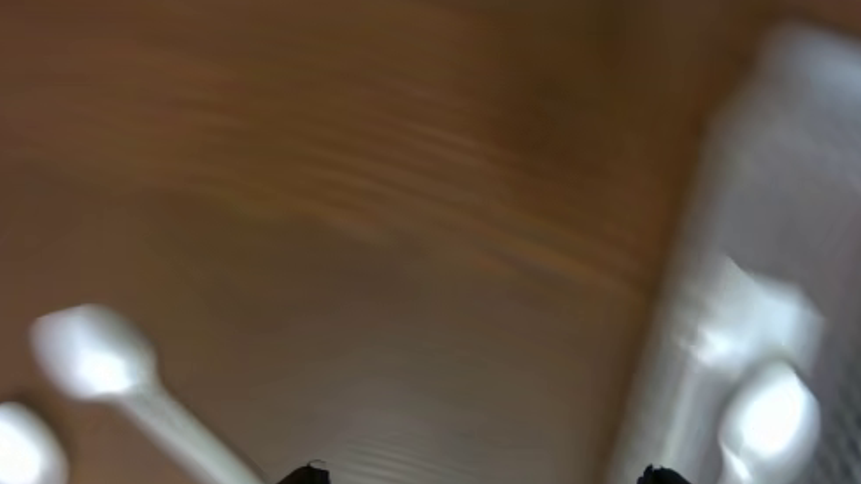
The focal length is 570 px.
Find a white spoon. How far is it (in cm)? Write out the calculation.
Pixel: (772, 419)
Edge pixels: (719, 481), (810, 391)
Span in pixels = √((810 − 719)² + (481 − 391)²) = 128 px
True span ≈ 7.4 cm
Depth = focal length × true span / span in pixels = 570 × 7.4 / 128 = 33.0 cm
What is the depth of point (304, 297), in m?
0.328
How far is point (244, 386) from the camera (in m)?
0.328
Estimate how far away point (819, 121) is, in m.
0.330
